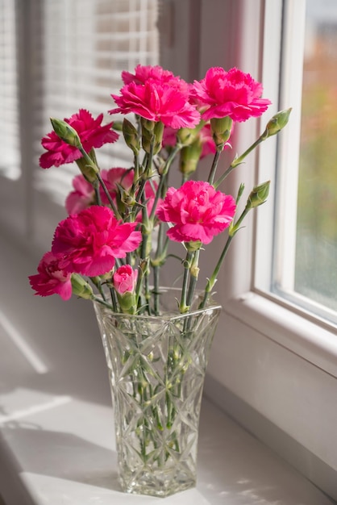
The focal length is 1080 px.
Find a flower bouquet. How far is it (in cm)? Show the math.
Pixel: (139, 252)
Edge pixels: (139, 491), (161, 68)
Span in pixels = √((161 − 139)² + (491 − 68)²) = 424 px
Real span ≈ 31.6 cm
Distance from the camera = focal length × real span ÷ span in pixels = 1080 × 31.6 ÷ 424 = 80.5 cm
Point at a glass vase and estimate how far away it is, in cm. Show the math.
Pixel: (156, 394)
Edge pixels: (155, 495), (163, 294)
Span in pixels = √((163 − 155)² + (495 − 294)²) = 201 px
Real span ≈ 15.5 cm
Distance from the camera = focal length × real span ÷ span in pixels = 1080 × 15.5 ÷ 201 = 83.3 cm
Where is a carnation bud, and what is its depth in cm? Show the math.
Pixel: (126, 287)
Edge pixels: (123, 265), (128, 313)
Span in pixels = √((128 − 123)² + (313 − 265)²) = 48 px
Real span ≈ 3.5 cm
Distance from the camera = focal length × real span ÷ span in pixels = 1080 × 3.5 ÷ 48 = 78.8 cm
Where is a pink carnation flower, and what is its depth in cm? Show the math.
Pixel: (93, 240)
Edge pixels: (52, 249), (139, 231)
Span in pixels = √((139 − 52)² + (249 − 231)²) = 89 px
Real span ≈ 6.1 cm
Distance from the camera = focal length × real span ÷ span in pixels = 1080 × 6.1 ÷ 89 = 74.0 cm
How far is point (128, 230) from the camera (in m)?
0.736
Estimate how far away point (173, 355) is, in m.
0.814
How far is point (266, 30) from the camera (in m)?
0.883
